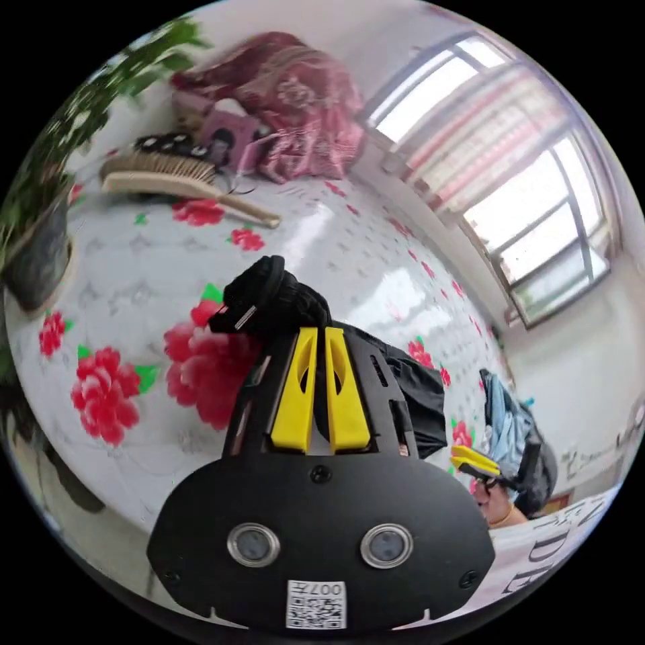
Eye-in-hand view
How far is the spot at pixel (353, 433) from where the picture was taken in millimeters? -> 62 millimetres
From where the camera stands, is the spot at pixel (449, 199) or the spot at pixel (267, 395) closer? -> the spot at pixel (267, 395)
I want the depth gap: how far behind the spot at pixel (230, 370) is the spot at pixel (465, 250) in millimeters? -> 1129 millimetres
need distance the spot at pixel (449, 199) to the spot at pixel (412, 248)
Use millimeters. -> 628 millimetres
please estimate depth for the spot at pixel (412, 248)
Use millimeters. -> 1106 millimetres
